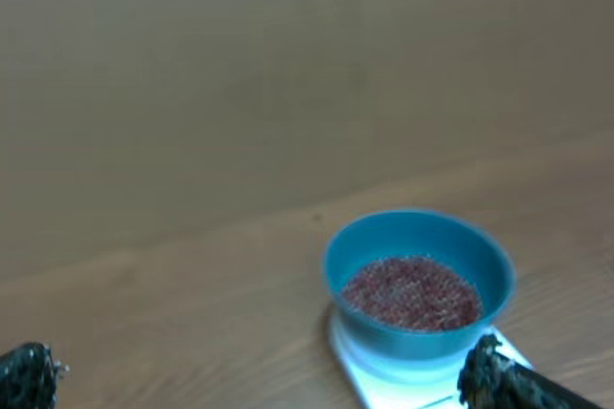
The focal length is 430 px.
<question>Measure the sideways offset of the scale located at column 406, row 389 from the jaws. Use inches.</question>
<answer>5.0 in to the right</answer>
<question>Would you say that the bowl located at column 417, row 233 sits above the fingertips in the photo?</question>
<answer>Yes</answer>
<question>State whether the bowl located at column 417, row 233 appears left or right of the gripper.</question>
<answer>Right</answer>
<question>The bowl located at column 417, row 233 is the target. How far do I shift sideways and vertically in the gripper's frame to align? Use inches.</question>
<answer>6.5 in to the right; 5.9 in down</answer>
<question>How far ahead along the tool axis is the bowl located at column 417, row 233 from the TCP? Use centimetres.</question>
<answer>34.2 cm</answer>
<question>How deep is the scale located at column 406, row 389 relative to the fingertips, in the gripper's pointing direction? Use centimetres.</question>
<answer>20.7 cm</answer>
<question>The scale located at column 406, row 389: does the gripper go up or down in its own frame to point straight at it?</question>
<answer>Down</answer>
